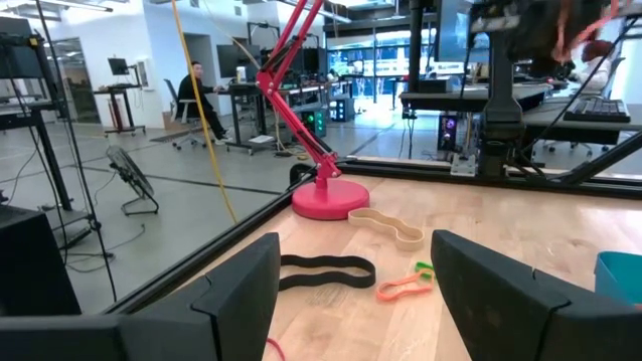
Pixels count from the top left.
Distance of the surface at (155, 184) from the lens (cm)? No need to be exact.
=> 329
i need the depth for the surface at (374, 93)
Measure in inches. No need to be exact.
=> 184
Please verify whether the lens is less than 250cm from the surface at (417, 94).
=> Yes
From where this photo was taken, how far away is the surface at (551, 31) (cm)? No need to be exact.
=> 33
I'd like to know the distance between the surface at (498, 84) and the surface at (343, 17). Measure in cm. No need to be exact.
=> 445
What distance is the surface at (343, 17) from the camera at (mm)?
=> 4571
